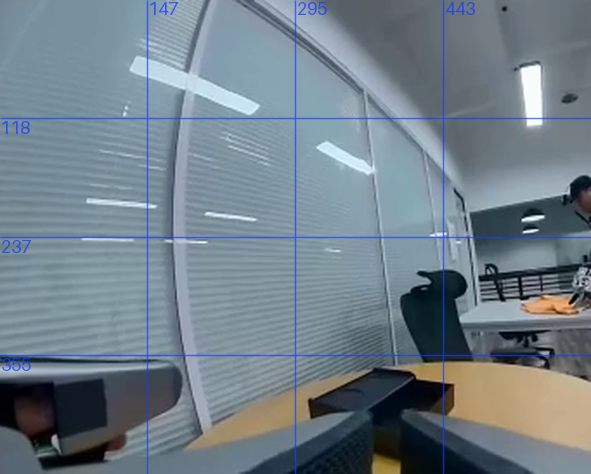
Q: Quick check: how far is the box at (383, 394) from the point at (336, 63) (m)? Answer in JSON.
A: {"result_m": 1.72}
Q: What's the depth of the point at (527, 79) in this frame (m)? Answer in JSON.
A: {"result_m": 1.78}
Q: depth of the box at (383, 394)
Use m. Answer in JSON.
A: {"result_m": 0.47}
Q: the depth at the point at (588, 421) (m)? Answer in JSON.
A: {"result_m": 0.20}
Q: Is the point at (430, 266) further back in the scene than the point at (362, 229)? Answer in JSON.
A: {"result": true}
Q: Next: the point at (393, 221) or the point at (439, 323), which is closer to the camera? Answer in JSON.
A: {"result": "point at (439, 323)"}
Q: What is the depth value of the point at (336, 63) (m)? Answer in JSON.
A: {"result_m": 1.48}
